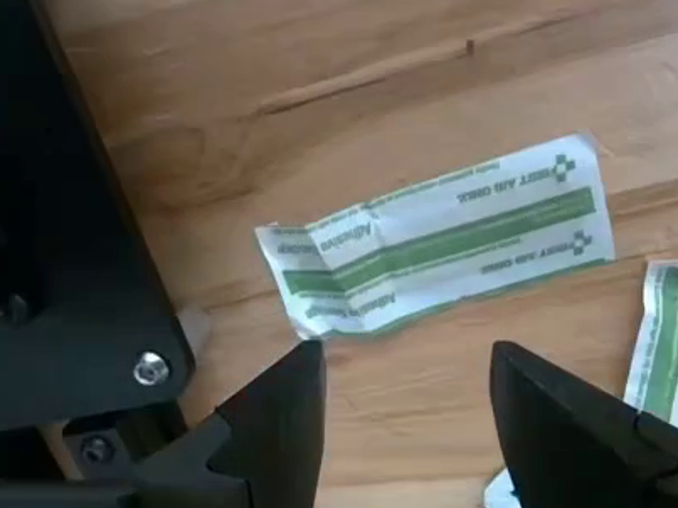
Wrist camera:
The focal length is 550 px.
the spot at (47, 253) compared to the spot at (572, 407), nearer: spot at (572, 407)
straight-line distance the spot at (662, 0) to the green-and-white strip near (434, 232) (meters): 0.069
distance from camera to the spot at (653, 436) (meters): 0.064
